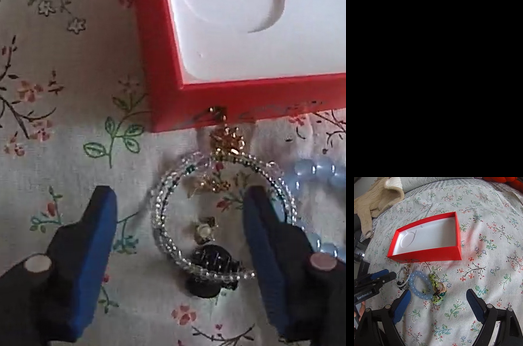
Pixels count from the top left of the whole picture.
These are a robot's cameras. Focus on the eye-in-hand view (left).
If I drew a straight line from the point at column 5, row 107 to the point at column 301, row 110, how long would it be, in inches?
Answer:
5.5 inches
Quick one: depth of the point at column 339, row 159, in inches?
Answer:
6.9 inches
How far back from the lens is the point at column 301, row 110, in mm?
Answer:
165 millimetres
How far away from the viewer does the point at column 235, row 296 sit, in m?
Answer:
0.161 metres
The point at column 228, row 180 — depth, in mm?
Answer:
168 millimetres
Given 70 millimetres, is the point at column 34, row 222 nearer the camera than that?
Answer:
no
